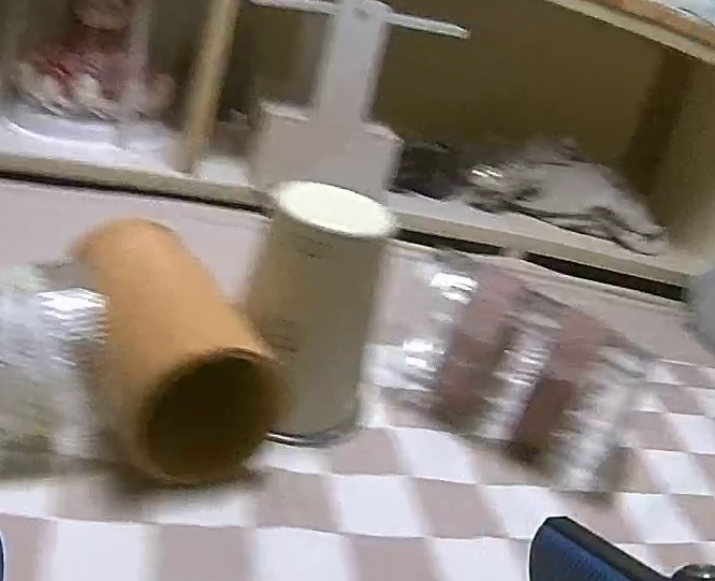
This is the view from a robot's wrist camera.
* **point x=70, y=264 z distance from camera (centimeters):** 30.5
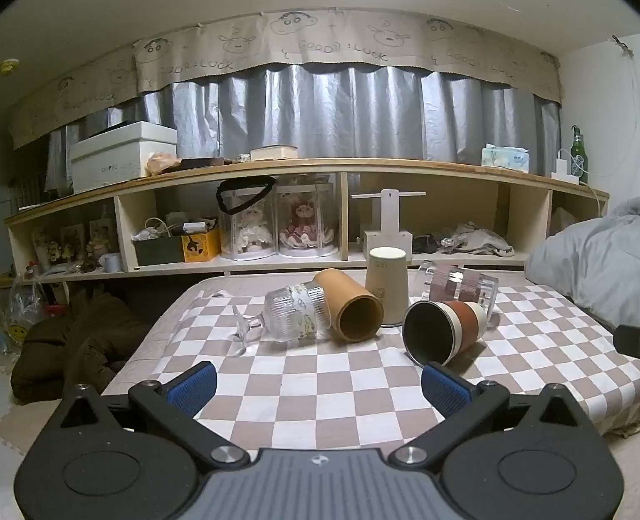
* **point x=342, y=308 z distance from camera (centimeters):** 37.4
